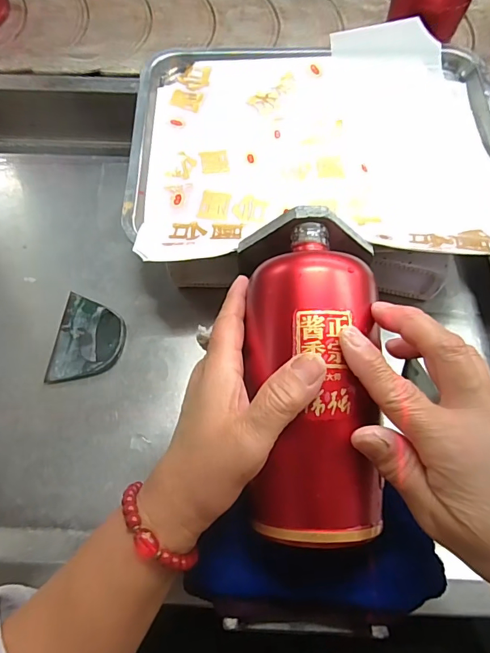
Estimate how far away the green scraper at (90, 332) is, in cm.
38.7
